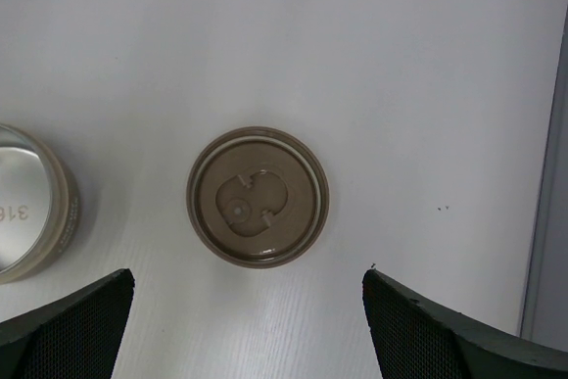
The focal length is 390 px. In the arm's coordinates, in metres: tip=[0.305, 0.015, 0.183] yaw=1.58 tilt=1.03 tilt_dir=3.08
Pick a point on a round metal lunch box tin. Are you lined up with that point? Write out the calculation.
Round metal lunch box tin: at (10, 195)
Spot straight below the gripper: (223, 281)
Gap right in the image ~ -0.170 m
Gap up in the image ~ 0.067 m
Image right, in the arm's axes = (cos(yaw), sin(yaw)) = (cos(1.58), sin(1.58)) = (-0.009, 1.000)
Image up, in the arm's axes = (-sin(yaw), cos(yaw)) = (-1.000, -0.009)
Move = gap right * image right + gap up * image up = -0.170 * (-0.009, 1.000) + 0.067 * (-1.000, -0.009) = (-0.065, -0.171) m
Target = tip + move = (0.305, 0.015) + (-0.065, -0.171) = (0.240, -0.156) m
Distance to move = sqrt((-0.065)**2 + (-0.171)**2) = 0.183 m
Lined up (within 0.02 m)? 0.183 >= 0.02, so no
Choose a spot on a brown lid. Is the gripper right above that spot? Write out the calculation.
Brown lid: at (258, 188)
Spot straight below the gripper: (223, 281)
Gap right in the image ~ 0.027 m
Gap up in the image ~ 0.077 m
Image right, in the arm's axes = (cos(yaw), sin(yaw)) = (cos(1.58), sin(1.58)) = (-0.009, 1.000)
Image up, in the arm's axes = (-sin(yaw), cos(yaw)) = (-1.000, -0.009)
Move = gap right * image right + gap up * image up = 0.027 * (-0.009, 1.000) + 0.077 * (-1.000, -0.009) = (-0.077, 0.026) m
Target = tip + move = (0.305, 0.015) + (-0.077, 0.026) = (0.228, 0.041) m
Distance to move = sqrt((-0.077)**2 + 0.026**2) = 0.081 m
Lined up (within 0.02 m)? 0.081 >= 0.02, so no
